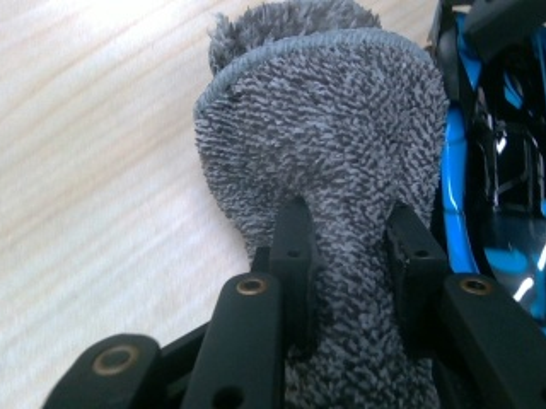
Q: Find the depth of the blue toy car near (534, 171). I need it in inches.
A: Estimated at 4.3 in.
Q: Say which is more distant from the camera: the grey cloth near (330, 145) or the spot at (86, 138).
A: The spot at (86, 138) is farther.
Q: which is nearer, the spot at (391, 138) or the spot at (191, 34)
A: The spot at (391, 138) is nearer.
